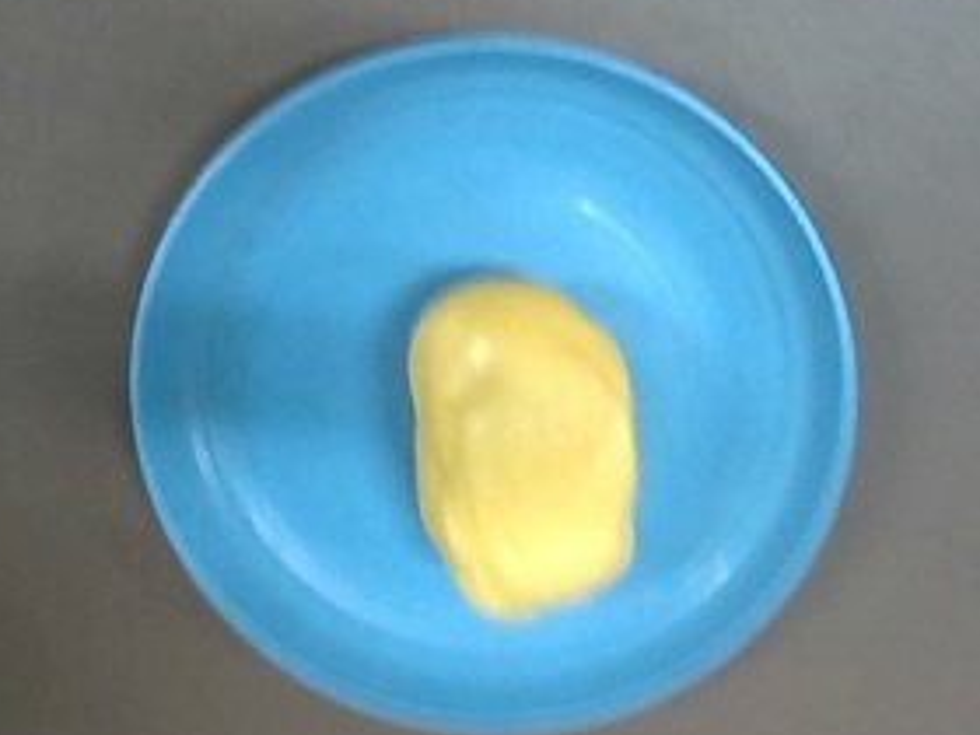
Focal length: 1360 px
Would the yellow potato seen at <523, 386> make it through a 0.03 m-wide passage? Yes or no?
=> No.
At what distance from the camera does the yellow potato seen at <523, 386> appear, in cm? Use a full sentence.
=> The yellow potato seen at <523, 386> appears at a camera distance of 34.1 cm.
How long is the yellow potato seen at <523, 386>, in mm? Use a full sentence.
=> The span of the yellow potato seen at <523, 386> along its longest direction is 87 mm.
